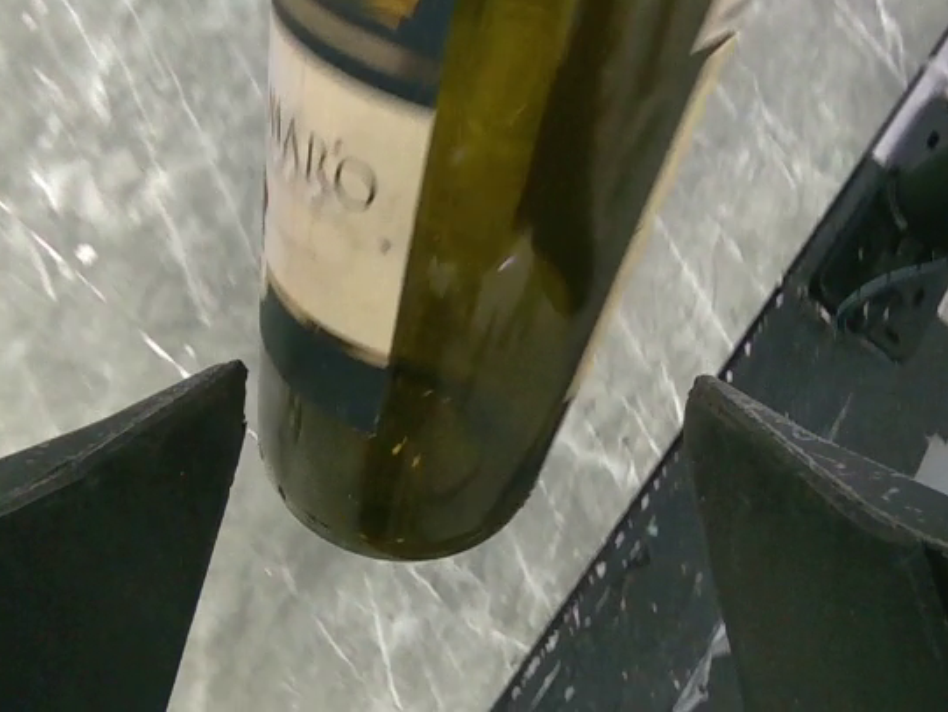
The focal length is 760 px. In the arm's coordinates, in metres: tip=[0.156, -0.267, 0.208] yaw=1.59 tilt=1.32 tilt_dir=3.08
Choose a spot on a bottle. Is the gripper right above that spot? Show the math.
Bottle: pixel (509, 2)
Spot straight below the gripper: (462, 384)
Gap right in the picture: about -0.015 m (measured parallel to the ground, though from here the point appears right of the landing spot)
Gap up in the picture: about 0.024 m
Picture right, in the arm's axes = (cos(yaw), sin(yaw)) = (cos(1.59), sin(1.59)) = (-0.019, 1.000)
Picture up, in the arm's axes = (-sin(yaw), cos(yaw)) = (-1.000, -0.019)
Move = gap right * picture right + gap up * picture up = -0.015 * (-0.019, 1.000) + 0.024 * (-1.000, -0.019) = (-0.024, -0.015) m
Goal = tip + move = (0.156, -0.267) + (-0.024, -0.015) = (0.132, -0.282) m
Distance to move = sqrt((-0.024)^2 + (-0.015)^2) = 0.028 m
Lined up (within 0.02 m)? 0.028 >= 0.02, so no
